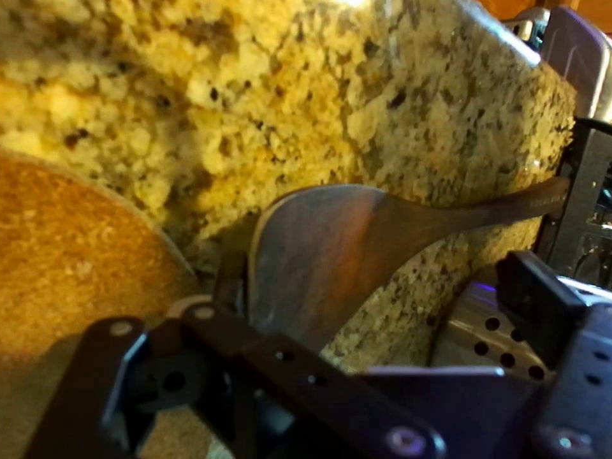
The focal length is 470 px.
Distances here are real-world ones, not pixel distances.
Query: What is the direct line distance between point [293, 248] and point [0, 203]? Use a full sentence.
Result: Point [293, 248] and point [0, 203] sit about 9.7 cm from each other.
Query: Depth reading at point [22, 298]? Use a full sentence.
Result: Point [22, 298] sits 12.0 cm from the camera.
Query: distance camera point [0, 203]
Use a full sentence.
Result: Looking through the camera, point [0, 203] is about 11.2 cm away.
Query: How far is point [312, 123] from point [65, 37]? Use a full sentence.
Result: As the crow flies, point [312, 123] to point [65, 37] is 9.2 cm.
